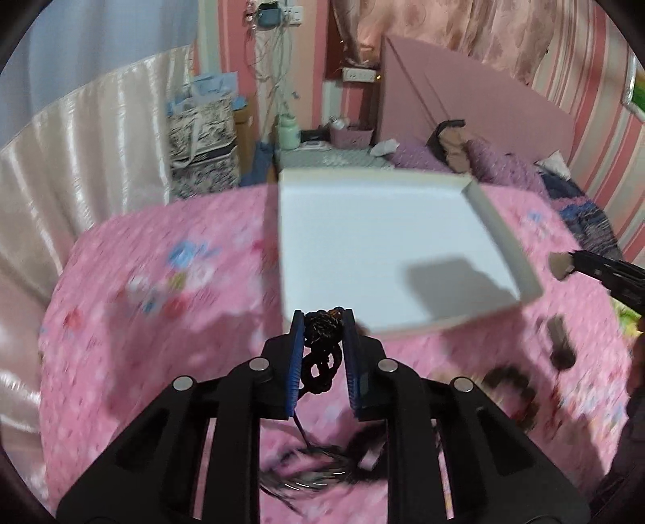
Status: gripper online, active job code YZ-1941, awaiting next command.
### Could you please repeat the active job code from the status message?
YZ-1941

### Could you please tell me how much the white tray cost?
I'm sorry, but the photo doesn't show what the tray cost.

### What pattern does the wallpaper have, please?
The wallpaper has vertical stripes.

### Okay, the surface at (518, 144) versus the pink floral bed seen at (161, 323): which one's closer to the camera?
The pink floral bed seen at (161, 323).

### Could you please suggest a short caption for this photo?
Gripper working above a bed

